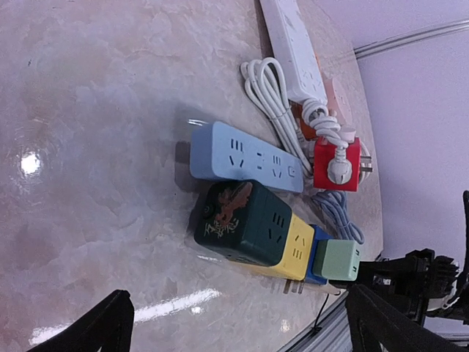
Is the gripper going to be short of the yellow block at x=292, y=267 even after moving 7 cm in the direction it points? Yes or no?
yes
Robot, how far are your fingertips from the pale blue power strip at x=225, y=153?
about 13.3 cm
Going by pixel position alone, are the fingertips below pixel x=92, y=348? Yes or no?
no
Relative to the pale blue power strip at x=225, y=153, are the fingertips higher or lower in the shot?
lower
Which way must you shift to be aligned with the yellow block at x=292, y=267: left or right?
right
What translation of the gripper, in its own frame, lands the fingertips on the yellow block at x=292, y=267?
right: 5.4 cm, then down: 9.6 cm, then forward: 11.1 cm
